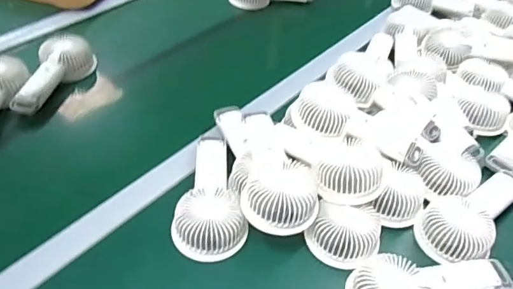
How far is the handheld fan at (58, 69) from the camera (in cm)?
71.6
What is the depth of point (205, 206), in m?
0.541
